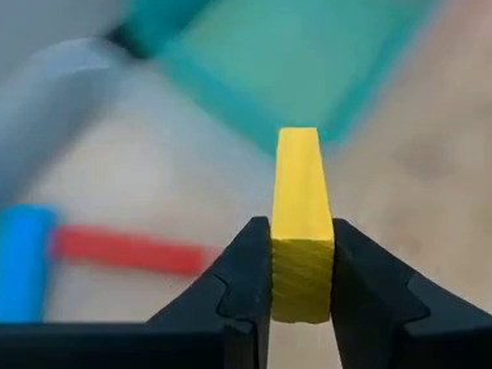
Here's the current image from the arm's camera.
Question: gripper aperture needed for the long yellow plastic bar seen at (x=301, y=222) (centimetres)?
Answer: 1.4 cm

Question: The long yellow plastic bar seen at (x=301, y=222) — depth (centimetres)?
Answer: 9.5 cm

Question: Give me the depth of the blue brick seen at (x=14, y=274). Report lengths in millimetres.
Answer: 202 mm

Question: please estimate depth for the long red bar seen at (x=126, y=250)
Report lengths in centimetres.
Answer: 22.4 cm

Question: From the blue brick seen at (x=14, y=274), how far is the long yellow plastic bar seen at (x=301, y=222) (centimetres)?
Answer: 17.1 cm

